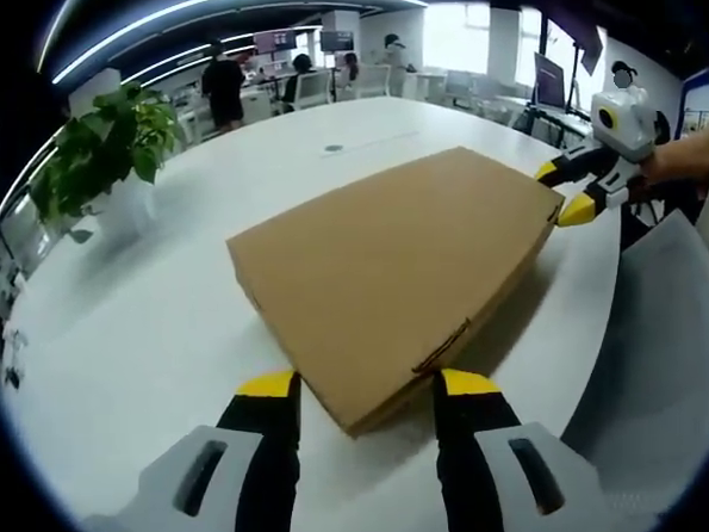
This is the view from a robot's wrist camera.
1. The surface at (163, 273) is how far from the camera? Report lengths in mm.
Looking through the camera, the surface at (163, 273) is about 287 mm away.
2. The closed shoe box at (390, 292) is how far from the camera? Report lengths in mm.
Looking through the camera, the closed shoe box at (390, 292) is about 126 mm away.
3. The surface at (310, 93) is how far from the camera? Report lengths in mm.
Looking through the camera, the surface at (310, 93) is about 2222 mm away.
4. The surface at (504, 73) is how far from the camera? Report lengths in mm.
Looking through the camera, the surface at (504, 73) is about 2959 mm away.
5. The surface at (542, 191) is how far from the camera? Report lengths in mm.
Looking through the camera, the surface at (542, 191) is about 204 mm away.
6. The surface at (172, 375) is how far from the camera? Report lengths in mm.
Looking through the camera, the surface at (172, 375) is about 188 mm away.
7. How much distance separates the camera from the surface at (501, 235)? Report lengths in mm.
The z-distance from the camera to the surface at (501, 235) is 153 mm.
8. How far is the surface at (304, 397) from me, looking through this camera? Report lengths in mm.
The surface at (304, 397) appears at a camera distance of 180 mm.
